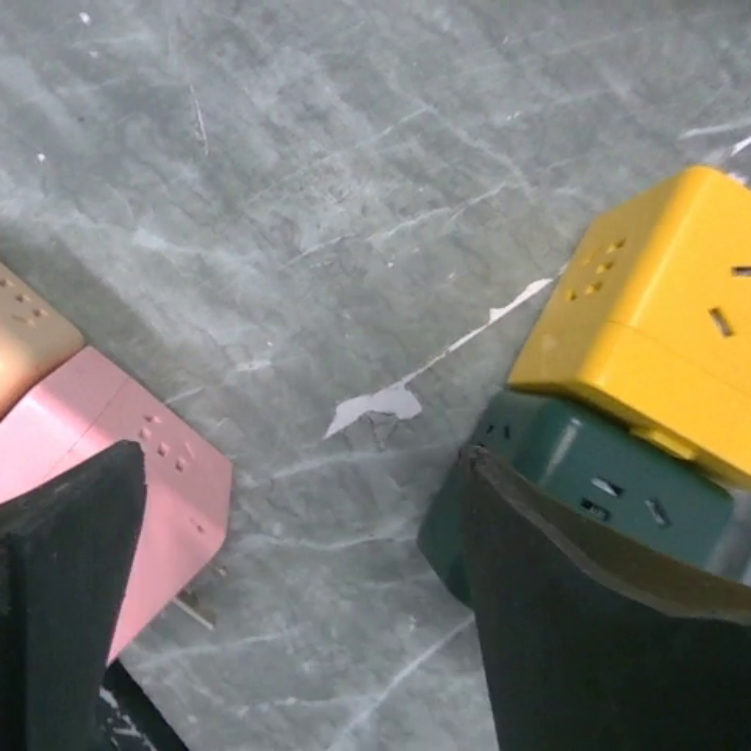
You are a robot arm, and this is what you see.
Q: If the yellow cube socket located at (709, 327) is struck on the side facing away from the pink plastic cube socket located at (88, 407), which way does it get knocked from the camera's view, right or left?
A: left
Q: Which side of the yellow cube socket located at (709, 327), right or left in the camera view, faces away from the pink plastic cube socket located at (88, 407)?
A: right
